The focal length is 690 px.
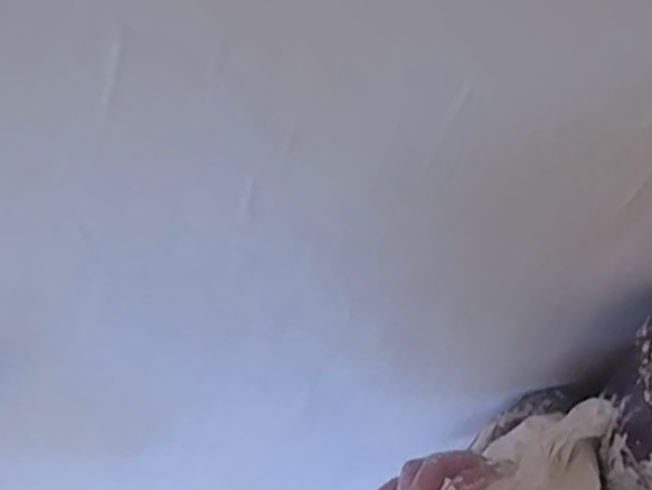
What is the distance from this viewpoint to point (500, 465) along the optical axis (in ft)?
1.546

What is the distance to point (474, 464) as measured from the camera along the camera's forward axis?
0.479 m

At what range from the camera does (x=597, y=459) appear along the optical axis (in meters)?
0.533

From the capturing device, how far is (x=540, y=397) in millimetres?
632

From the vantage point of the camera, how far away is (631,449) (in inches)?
18.23

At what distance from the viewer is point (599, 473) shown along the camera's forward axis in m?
0.532

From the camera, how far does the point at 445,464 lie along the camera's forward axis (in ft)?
1.587
